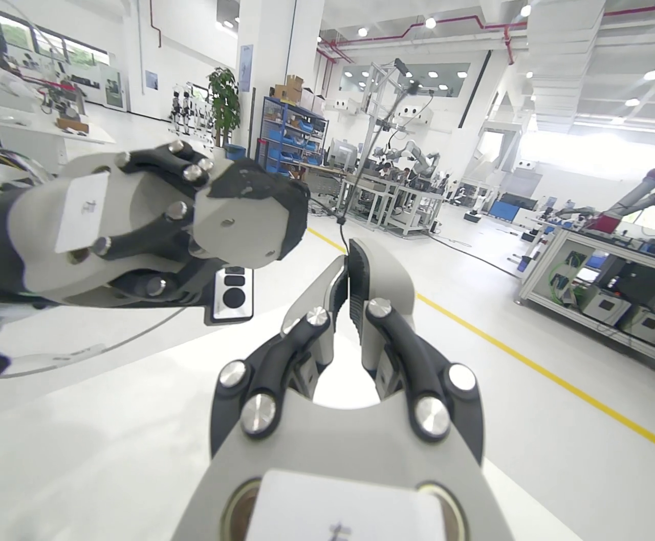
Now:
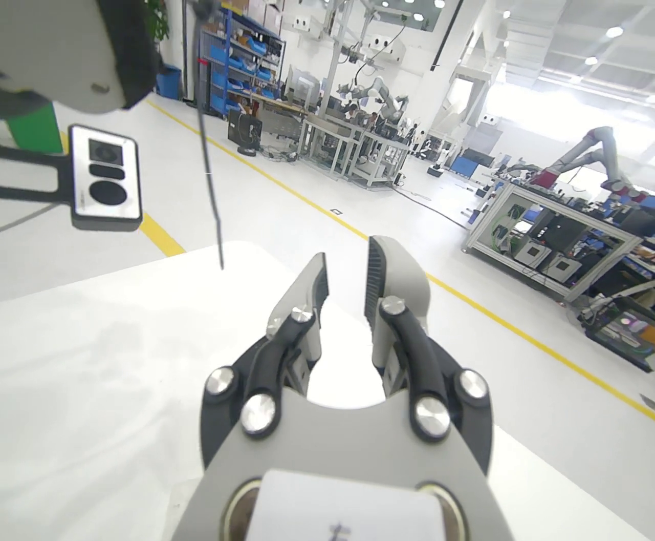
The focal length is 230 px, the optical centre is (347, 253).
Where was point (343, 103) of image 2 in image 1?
[377, 162]
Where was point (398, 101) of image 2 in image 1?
[430, 157]
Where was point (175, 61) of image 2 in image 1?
[242, 143]
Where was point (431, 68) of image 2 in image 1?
[459, 126]
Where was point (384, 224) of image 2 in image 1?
[421, 271]
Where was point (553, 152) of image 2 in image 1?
[607, 193]
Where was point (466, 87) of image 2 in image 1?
[496, 138]
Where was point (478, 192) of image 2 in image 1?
[524, 237]
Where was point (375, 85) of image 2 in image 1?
[408, 147]
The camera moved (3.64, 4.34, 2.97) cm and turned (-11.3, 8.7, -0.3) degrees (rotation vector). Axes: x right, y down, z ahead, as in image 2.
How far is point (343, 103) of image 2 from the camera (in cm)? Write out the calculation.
Same point in image 1: (377, 162)
Lens distortion: small
Corrected for the turn = (377, 162) rotated by (11.3, -8.7, 0.3) degrees = (344, 105)
Parallax in y = 105 - 103 = 2 px, too small to triangulate
Estimated depth ≈ 411.2 cm
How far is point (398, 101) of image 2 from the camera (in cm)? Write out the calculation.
Same point in image 1: (430, 157)
Lens distortion: small
Corrected for the turn = (430, 157) rotated by (11.3, -8.7, 0.3) degrees = (400, 104)
Parallax in y = 104 - 101 = 3 px, too small to triangulate
Estimated depth ≈ 388.8 cm
